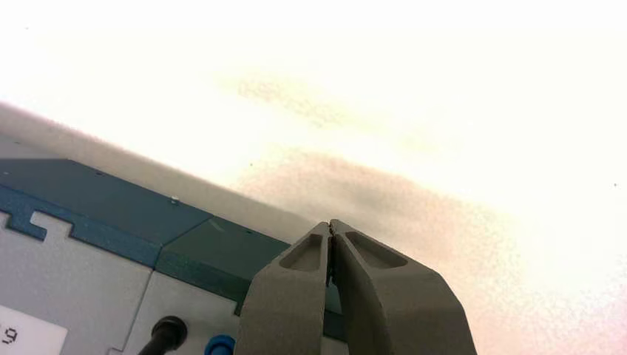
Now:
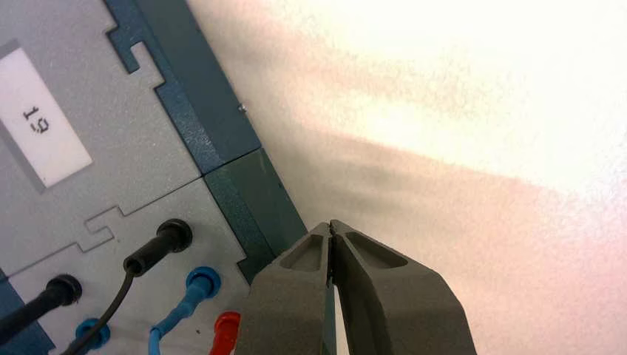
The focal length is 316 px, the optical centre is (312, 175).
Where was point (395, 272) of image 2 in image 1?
on the gripper
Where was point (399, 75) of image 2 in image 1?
hidden
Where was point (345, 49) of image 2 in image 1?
hidden
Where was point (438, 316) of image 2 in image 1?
on the gripper
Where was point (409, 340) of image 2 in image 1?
on the gripper
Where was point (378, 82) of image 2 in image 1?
hidden
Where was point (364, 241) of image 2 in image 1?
on the gripper
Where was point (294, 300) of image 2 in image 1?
on the gripper
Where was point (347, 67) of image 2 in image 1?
hidden
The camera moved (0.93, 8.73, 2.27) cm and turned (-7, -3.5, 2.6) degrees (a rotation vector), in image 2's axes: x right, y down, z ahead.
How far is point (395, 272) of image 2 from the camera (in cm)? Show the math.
Match in image 1: it moves with the camera, so can't triangulate
Estimated depth ≈ 8.5 cm
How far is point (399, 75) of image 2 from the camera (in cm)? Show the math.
Match in image 1: hidden, so can't triangulate
Estimated depth ≈ 18.5 cm
